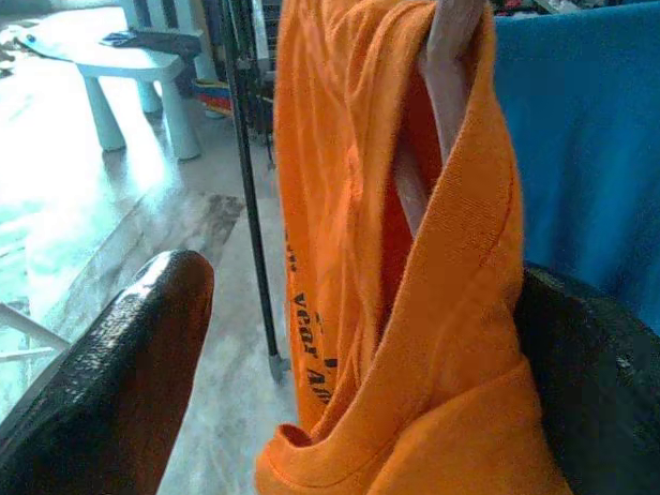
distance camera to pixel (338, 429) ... 7.7 cm
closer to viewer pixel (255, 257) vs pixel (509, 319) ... pixel (509, 319)
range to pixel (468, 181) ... 6.4 cm
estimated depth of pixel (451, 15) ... 6.1 cm
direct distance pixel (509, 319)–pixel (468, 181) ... 2.5 cm
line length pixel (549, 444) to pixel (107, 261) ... 109.5 cm
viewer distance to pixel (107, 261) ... 101.5 cm
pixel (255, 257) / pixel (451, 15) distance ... 64.9 cm
